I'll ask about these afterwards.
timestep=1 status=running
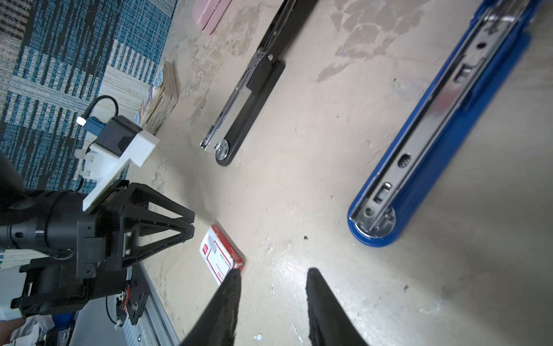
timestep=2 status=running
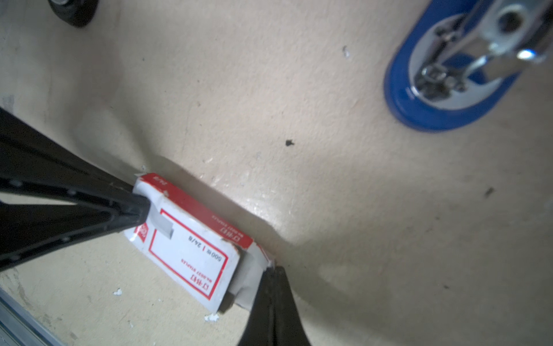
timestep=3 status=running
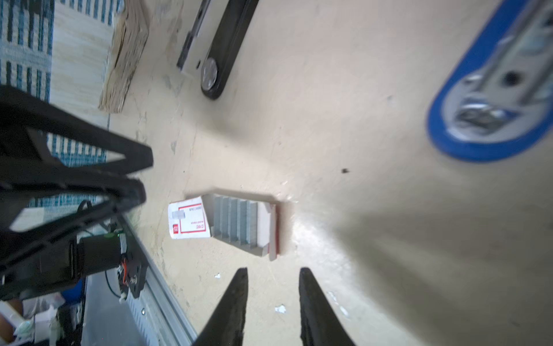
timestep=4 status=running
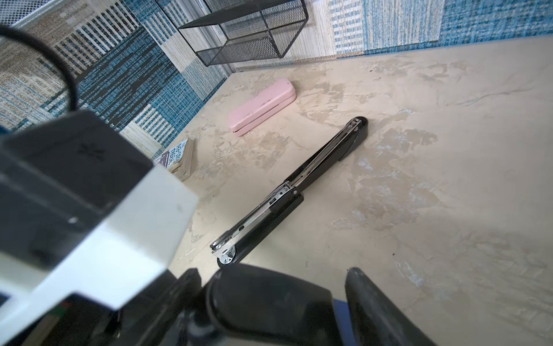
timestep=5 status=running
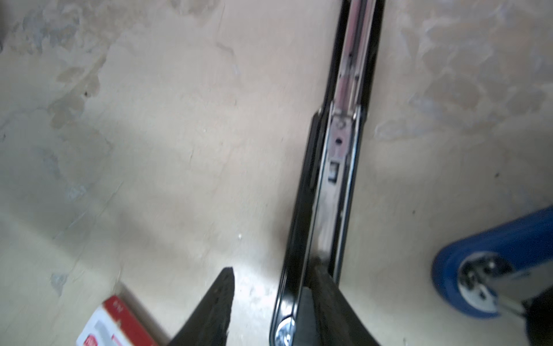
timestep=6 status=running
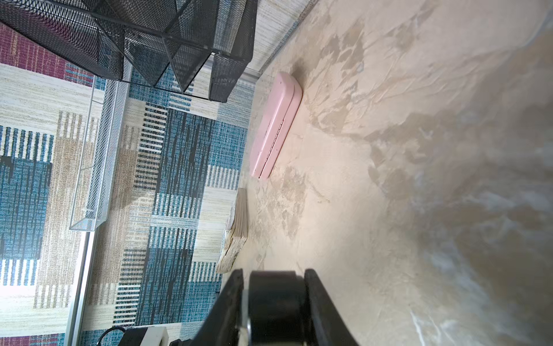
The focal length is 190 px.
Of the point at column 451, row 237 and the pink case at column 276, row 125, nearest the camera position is the point at column 451, row 237.
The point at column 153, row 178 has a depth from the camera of 61 cm.
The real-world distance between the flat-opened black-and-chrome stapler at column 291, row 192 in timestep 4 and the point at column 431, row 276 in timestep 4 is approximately 16 cm.
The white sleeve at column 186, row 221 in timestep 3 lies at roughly 22 cm from the camera.
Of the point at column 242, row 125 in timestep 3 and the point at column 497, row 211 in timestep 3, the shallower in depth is the point at column 497, row 211 in timestep 3.
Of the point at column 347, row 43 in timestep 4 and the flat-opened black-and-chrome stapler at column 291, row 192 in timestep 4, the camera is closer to the flat-opened black-and-chrome stapler at column 291, row 192 in timestep 4.
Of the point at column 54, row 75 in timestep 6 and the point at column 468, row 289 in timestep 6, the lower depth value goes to the point at column 468, row 289 in timestep 6.
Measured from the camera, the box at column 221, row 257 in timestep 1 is 24 cm away.
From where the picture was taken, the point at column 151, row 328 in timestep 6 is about 24 cm away.
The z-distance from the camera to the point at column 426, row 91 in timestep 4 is 29 cm.
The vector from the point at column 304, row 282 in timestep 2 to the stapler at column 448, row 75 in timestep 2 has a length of 10 cm.
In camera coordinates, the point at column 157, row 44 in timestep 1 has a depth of 62 cm.
